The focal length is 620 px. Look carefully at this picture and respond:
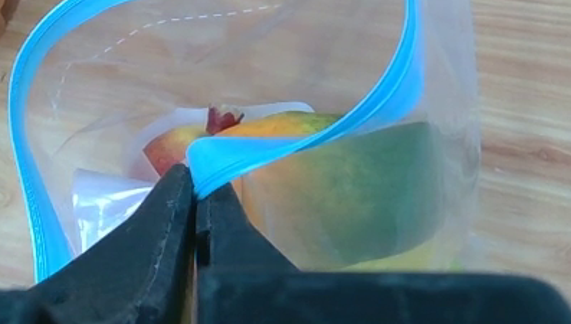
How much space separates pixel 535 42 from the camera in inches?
15.17

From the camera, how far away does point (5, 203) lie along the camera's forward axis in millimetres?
358

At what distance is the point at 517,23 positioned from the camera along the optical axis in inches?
15.27

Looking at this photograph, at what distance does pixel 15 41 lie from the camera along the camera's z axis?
38.2 centimetres

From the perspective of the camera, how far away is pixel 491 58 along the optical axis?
0.383 meters

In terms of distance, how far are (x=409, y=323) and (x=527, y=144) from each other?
0.361 metres

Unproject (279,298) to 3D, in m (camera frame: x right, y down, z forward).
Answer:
(0.000, 0.007, 0.034)

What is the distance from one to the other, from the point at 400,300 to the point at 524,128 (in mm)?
363

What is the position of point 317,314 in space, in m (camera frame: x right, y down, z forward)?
(0.002, 0.008, 0.034)

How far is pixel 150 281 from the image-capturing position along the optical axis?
84 millimetres

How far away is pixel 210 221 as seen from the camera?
110mm

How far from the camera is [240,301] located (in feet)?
0.112

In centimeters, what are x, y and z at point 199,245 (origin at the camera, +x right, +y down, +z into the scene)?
(-1.5, 1.4, 10.7)

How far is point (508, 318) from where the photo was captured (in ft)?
0.115
